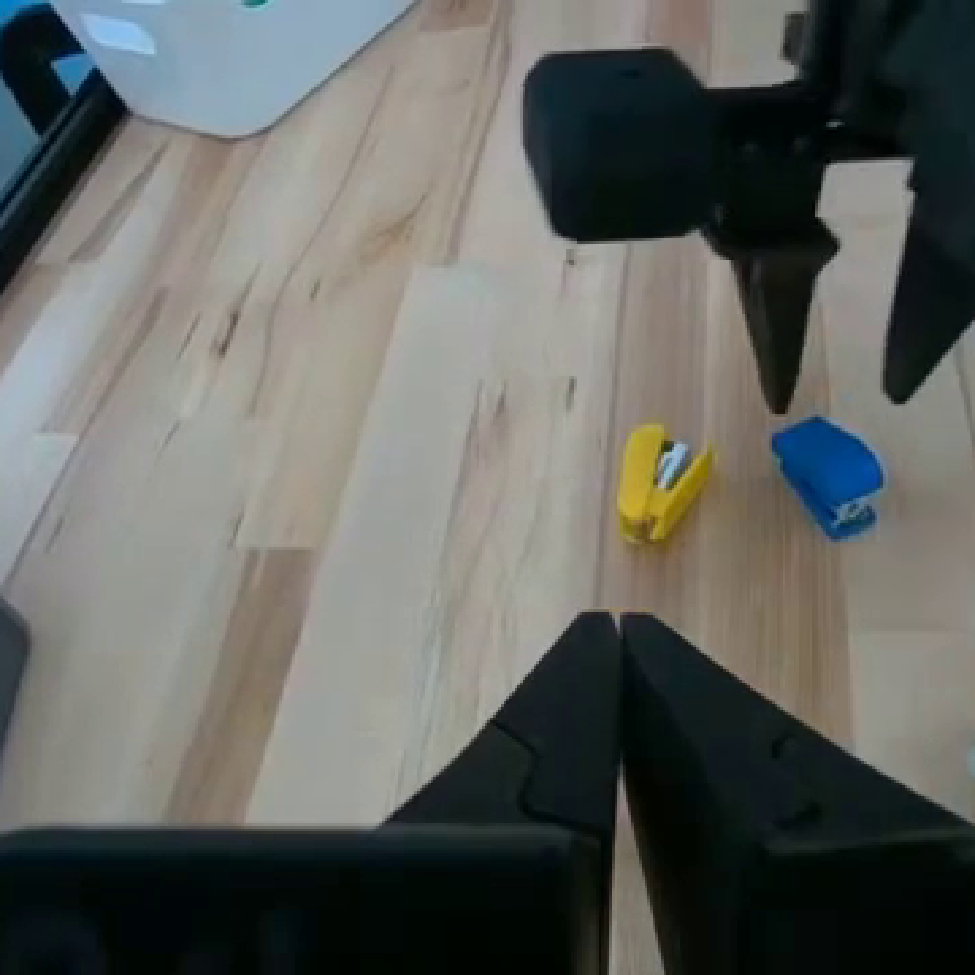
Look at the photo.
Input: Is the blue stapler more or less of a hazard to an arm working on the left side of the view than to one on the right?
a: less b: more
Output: a: less
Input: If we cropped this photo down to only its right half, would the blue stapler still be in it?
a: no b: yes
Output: b: yes
